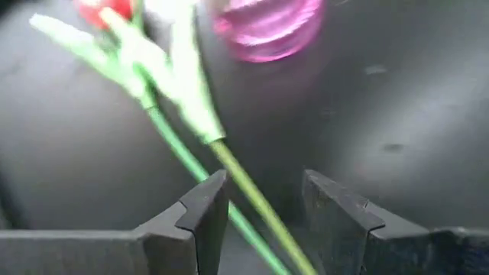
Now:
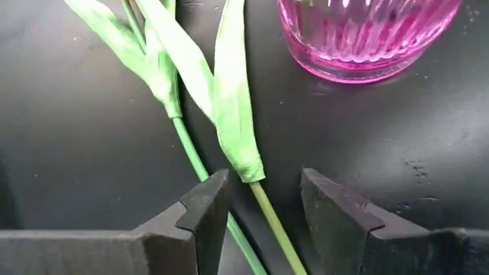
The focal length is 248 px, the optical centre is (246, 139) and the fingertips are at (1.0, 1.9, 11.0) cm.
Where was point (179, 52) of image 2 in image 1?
[146, 56]
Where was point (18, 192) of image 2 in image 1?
[24, 198]
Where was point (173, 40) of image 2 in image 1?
[141, 48]
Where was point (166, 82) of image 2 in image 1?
[141, 82]
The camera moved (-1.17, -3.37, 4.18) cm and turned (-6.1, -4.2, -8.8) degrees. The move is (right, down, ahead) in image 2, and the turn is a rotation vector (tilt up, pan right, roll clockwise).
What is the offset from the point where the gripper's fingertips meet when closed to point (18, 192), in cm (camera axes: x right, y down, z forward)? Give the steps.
Match in image 1: (24, 198)
Lens distortion: small
With the camera's turn undone = (24, 198) rotated by (6.1, 4.2, 8.8) degrees = (53, 138)
Disparity in y = 138 − 192 = -54 px
Pixels from centre = 138 − 139 = -1 px
Depth = (focal length × move down − pixels from centre × move ahead) ÷ disparity = (248 × (-3.37) − (-1) × 4.18) ÷ (-54) = (-835.76 − (-4.18)) ÷ (-54) = -831.58 ÷ (-54) = 15.4 cm
Right of the camera ≈ -14.3 cm
Down from the camera ≈ 3.4 cm
From the fingertips = (right, down, depth) − fingertips = (-14.3, 3.4, 15.4) − (1.0, 1.9, 11.0) = (-15.3, 1.5, 4.4) cm
Is that point where the fingertips would close? no
